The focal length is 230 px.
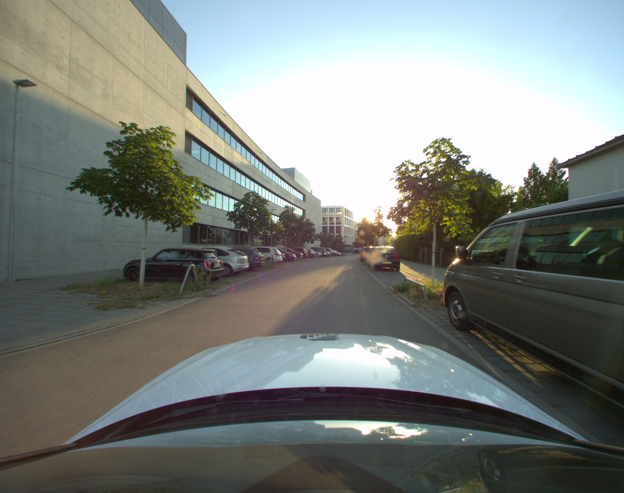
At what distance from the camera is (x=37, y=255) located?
9.21 meters

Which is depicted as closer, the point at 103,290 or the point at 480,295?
the point at 480,295

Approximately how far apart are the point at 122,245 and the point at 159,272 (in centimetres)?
612

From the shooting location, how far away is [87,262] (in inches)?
435

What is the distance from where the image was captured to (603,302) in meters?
1.87

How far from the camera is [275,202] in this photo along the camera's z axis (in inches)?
1523

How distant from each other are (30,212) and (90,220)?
224 centimetres

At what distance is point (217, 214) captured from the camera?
22.5 metres

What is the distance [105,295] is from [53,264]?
6.03 metres

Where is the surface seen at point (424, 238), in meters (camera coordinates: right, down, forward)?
(9.87, -0.60, 21.32)

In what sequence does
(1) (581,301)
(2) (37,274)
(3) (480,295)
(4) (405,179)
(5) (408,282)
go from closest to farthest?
1. (1) (581,301)
2. (3) (480,295)
3. (4) (405,179)
4. (5) (408,282)
5. (2) (37,274)

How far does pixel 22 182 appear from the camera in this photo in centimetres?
875

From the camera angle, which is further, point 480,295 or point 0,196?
point 0,196

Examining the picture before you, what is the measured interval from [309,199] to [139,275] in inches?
1927

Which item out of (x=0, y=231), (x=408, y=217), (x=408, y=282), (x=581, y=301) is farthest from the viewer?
(x=0, y=231)

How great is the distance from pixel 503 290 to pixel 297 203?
47.4 metres

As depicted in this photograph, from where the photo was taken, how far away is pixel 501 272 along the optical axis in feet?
9.95

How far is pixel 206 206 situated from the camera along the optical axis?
20.6 m

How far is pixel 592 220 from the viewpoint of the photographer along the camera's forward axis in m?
2.08

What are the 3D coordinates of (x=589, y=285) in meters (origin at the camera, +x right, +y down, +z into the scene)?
(2.29, 0.33, 1.96)

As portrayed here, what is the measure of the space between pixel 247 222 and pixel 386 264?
9958 millimetres

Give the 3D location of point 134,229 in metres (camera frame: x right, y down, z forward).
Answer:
(-10.59, -0.91, 13.58)

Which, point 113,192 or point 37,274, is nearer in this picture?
point 113,192
